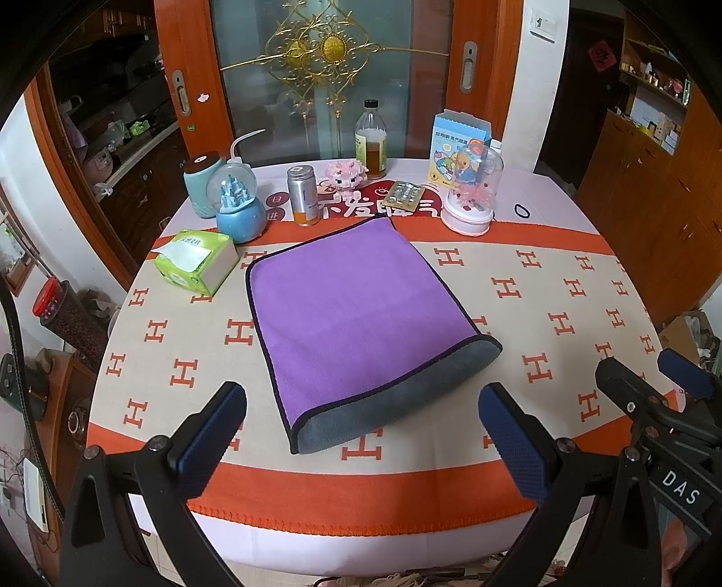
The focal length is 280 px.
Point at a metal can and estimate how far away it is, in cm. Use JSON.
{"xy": [303, 194], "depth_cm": 46.7}
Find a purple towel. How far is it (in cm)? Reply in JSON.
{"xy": [357, 307], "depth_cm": 40.1}
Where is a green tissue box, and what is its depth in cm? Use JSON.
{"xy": [196, 260], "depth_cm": 38.8}
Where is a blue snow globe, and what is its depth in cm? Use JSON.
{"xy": [239, 208], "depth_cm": 44.5}
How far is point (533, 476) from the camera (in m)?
0.063
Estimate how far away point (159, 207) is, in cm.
128.3
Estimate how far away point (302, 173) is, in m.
0.442
